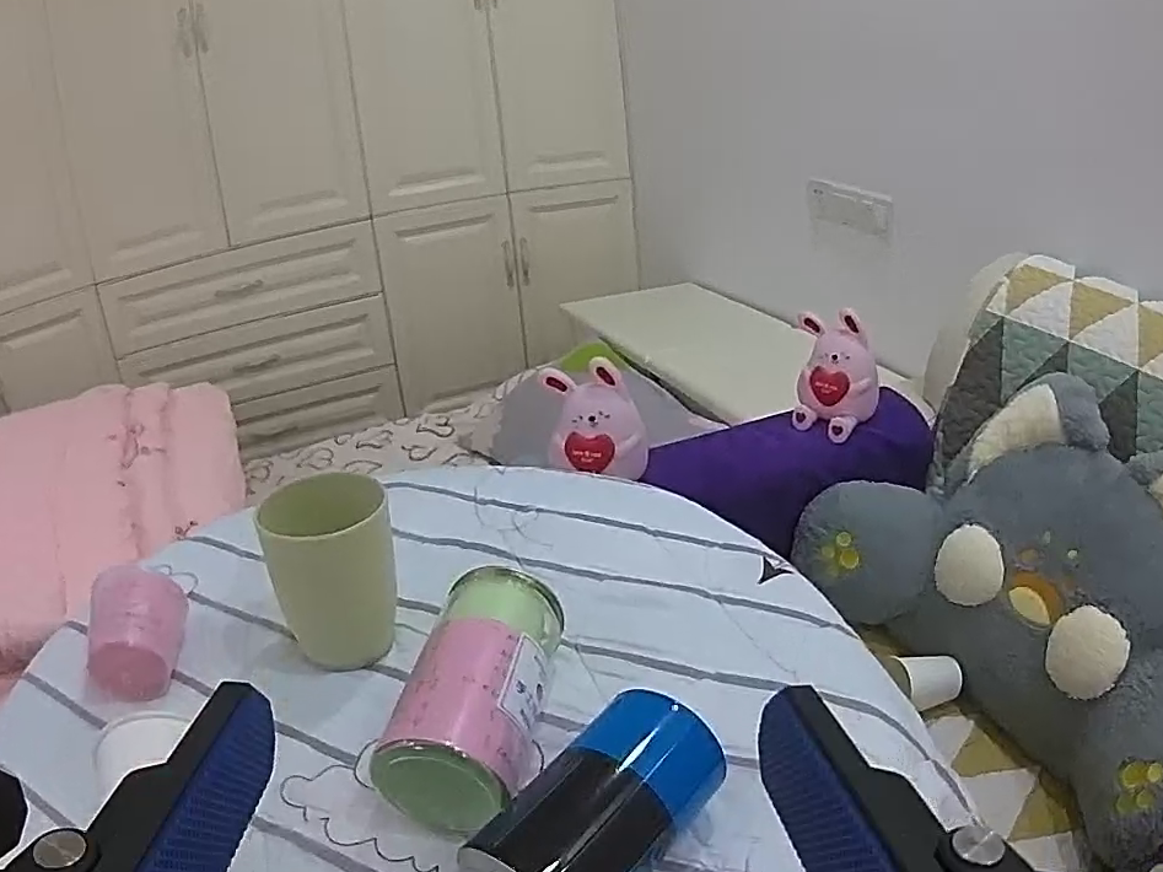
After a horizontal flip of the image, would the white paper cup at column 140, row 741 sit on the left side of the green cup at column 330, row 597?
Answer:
no
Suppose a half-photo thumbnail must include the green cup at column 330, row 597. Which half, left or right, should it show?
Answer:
left
